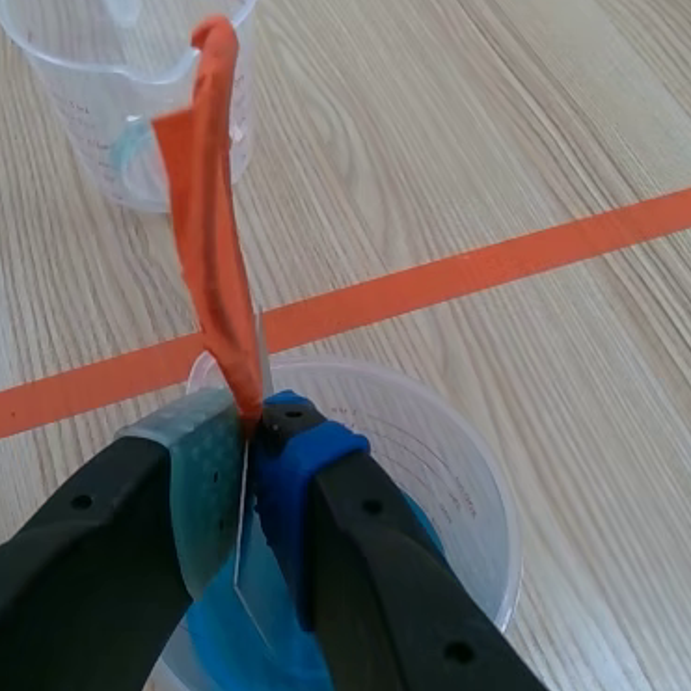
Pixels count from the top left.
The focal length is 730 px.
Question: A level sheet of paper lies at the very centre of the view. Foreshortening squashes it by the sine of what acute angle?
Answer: roughly 60°

